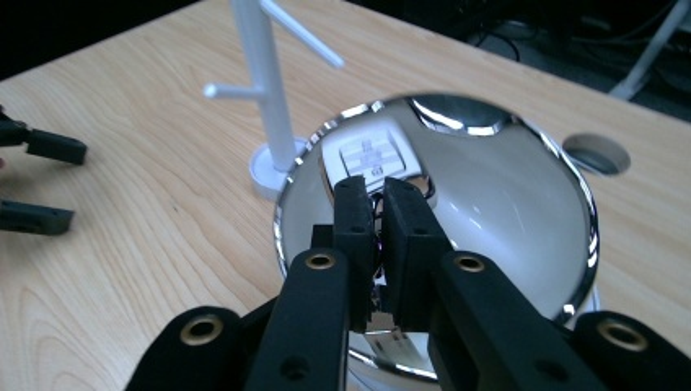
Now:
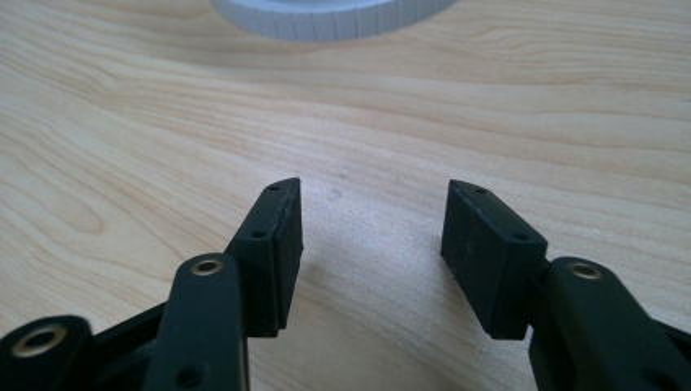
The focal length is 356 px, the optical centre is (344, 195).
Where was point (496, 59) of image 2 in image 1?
out of view
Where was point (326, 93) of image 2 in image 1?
out of view
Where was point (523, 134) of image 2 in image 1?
out of view
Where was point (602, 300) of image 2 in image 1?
on the gripper
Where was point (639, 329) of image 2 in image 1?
on the gripper
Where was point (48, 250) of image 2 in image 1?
out of view
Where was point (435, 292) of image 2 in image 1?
out of view
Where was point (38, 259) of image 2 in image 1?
out of view
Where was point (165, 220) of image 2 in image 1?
out of view
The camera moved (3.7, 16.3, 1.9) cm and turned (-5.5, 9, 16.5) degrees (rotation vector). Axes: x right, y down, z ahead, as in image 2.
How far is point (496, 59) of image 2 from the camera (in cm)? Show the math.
Match in image 1: out of view, so can't triangulate
Depth by eye ≈ 15.5 cm
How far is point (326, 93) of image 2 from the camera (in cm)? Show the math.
Match in image 1: out of view, so can't triangulate
Depth by eye ≈ 15.4 cm
